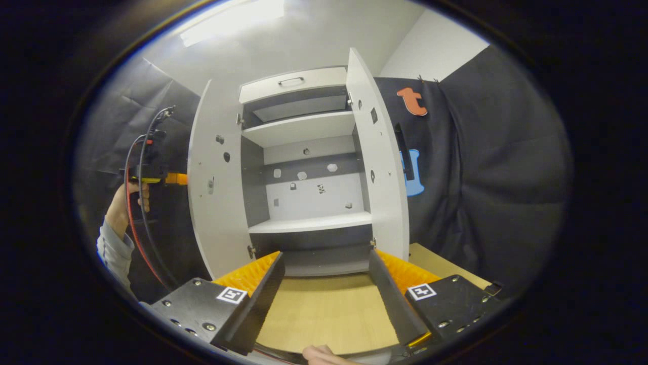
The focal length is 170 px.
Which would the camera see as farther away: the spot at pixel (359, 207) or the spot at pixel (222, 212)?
Seen from the camera, of the spot at pixel (359, 207) and the spot at pixel (222, 212) the further one is the spot at pixel (359, 207).
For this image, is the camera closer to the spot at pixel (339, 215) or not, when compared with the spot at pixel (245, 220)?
nope
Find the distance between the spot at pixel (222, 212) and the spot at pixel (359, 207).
Going straight from the spot at pixel (222, 212) to the spot at pixel (359, 207) covers 64.9 centimeters.
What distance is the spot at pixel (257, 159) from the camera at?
The spot at pixel (257, 159) has a depth from the camera of 76.2 centimeters.
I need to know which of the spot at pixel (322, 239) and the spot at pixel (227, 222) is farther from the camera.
Checking the spot at pixel (322, 239) against the spot at pixel (227, 222), the farther from the camera turns out to be the spot at pixel (322, 239).
